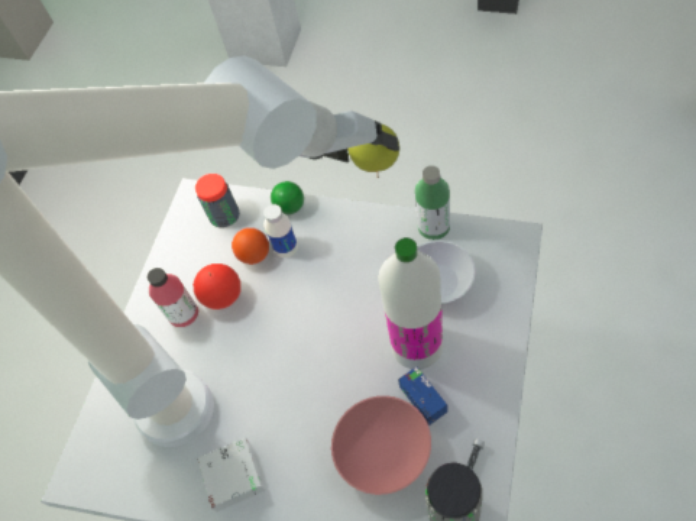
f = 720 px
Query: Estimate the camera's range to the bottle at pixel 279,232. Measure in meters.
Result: 1.27
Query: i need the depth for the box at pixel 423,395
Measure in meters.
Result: 1.12
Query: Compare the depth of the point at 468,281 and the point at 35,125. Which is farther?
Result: point at 468,281
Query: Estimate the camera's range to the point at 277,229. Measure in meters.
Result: 1.27
